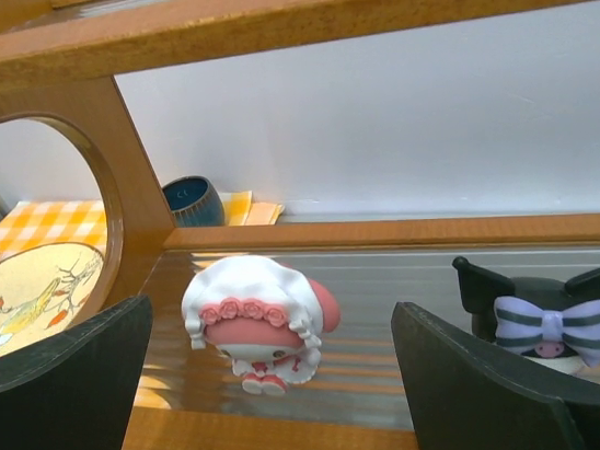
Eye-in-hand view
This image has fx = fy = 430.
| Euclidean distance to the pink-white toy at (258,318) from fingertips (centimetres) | 0.7 |
